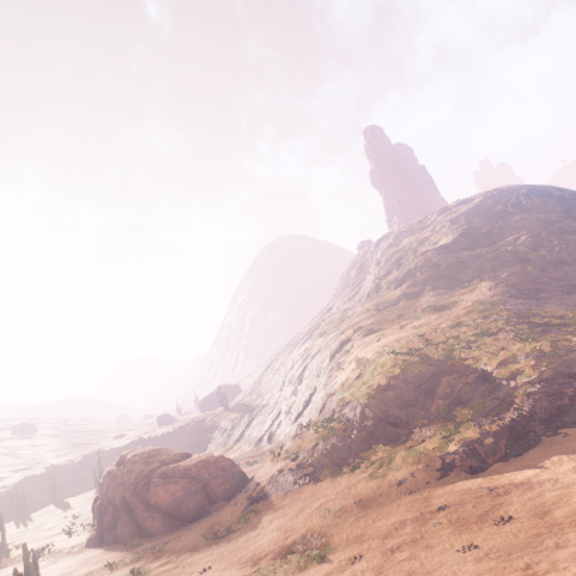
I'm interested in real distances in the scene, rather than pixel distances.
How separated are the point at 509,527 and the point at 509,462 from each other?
6.81 metres

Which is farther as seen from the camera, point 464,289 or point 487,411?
point 464,289

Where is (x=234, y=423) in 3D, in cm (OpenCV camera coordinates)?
(-805, 1902, 6512)

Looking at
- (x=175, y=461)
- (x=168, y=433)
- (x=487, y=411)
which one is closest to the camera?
(x=487, y=411)

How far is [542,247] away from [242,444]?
40.8 meters

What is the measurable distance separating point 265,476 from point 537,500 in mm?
14766

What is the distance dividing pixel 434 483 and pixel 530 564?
815 cm

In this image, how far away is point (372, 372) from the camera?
33736mm

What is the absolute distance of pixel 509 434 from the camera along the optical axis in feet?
81.3

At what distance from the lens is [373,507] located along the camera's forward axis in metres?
21.3

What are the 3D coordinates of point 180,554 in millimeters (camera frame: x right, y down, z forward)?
(-5558, 13328, 23251)

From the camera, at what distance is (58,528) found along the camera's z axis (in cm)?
3954

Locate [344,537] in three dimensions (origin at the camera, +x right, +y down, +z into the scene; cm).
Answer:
(209, 1003, 1957)

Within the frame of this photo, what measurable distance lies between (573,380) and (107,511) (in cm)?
2903

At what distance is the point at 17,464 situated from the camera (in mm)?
71805

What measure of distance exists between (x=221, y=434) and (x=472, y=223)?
45911 mm

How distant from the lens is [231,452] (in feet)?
182

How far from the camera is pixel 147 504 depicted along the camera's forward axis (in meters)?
29.1

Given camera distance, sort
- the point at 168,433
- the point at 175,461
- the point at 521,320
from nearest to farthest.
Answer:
the point at 175,461 → the point at 521,320 → the point at 168,433

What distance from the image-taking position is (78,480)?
65.7 meters

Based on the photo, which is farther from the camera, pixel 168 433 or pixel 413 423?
pixel 168 433

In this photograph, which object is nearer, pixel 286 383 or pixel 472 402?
pixel 472 402

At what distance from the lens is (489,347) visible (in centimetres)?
3275
